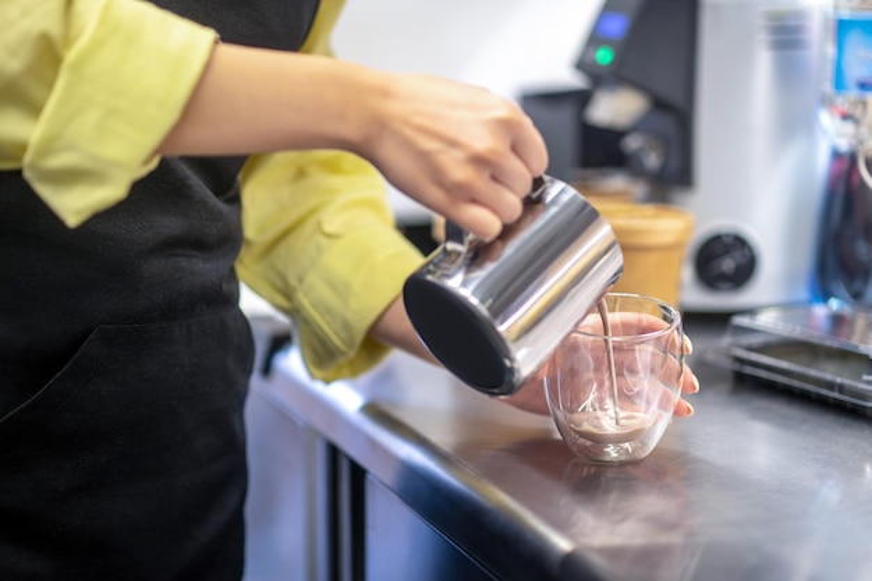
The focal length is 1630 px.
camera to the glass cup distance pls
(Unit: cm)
96.7 cm
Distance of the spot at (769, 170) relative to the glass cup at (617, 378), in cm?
47.2 cm
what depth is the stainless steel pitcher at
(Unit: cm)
83.8 cm
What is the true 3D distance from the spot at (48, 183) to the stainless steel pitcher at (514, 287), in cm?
23.9 cm
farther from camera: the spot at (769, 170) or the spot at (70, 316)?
the spot at (769, 170)
